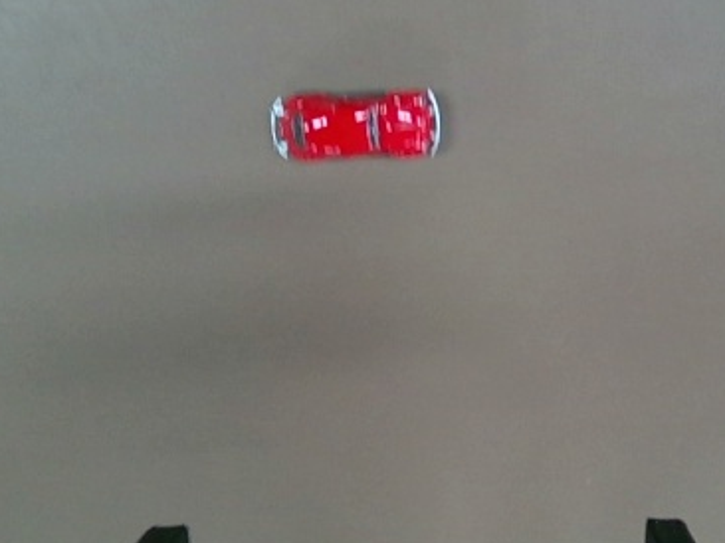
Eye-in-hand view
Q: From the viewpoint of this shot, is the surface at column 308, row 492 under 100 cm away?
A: yes
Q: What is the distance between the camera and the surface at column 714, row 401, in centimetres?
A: 56.1 cm
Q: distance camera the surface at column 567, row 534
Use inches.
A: 24.3 in
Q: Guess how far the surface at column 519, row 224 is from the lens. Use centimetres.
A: 54.5 cm
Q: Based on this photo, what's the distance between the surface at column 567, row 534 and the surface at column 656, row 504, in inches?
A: 3.0 in
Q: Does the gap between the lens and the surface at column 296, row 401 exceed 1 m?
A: no
